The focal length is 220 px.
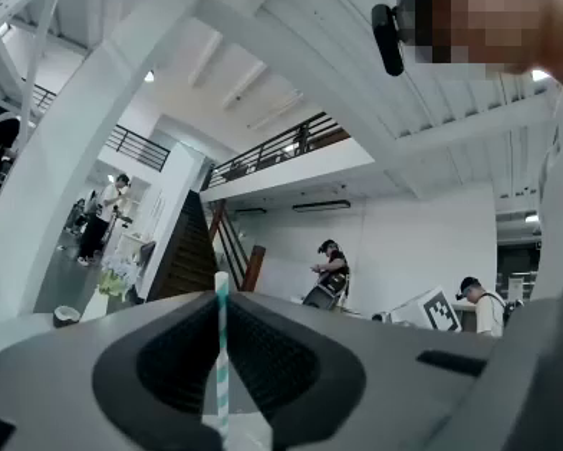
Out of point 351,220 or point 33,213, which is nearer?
point 33,213

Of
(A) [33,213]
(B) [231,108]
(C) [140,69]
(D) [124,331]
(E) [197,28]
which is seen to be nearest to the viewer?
(D) [124,331]

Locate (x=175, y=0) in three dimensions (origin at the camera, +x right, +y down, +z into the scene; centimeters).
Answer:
(-48.0, -118.0, 67.7)

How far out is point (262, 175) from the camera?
4079 mm

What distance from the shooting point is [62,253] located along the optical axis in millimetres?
2427

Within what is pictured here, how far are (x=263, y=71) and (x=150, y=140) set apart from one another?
3.68 m

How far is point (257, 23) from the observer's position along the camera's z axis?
3.460ft

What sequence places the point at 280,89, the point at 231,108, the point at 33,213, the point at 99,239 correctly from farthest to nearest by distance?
1. the point at 231,108
2. the point at 280,89
3. the point at 99,239
4. the point at 33,213

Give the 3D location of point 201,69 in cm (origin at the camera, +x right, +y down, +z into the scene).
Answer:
(-199.9, -426.9, 470.6)

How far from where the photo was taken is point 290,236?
453.4cm

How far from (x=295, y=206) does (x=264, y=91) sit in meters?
3.46

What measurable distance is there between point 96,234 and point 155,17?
3.77m

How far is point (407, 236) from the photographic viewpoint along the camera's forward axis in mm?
3123

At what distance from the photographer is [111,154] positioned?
168.94 inches

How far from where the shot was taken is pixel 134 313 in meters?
0.08

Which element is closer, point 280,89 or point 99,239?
point 99,239

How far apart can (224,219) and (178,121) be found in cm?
342.0

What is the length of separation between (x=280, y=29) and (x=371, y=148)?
1.46 m

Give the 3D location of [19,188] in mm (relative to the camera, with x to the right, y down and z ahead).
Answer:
(-832, -79, 376)

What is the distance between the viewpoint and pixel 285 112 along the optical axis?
563.2 cm

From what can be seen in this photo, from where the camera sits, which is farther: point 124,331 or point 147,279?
point 147,279

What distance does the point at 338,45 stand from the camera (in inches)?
53.40

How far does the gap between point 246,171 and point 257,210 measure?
0.98m
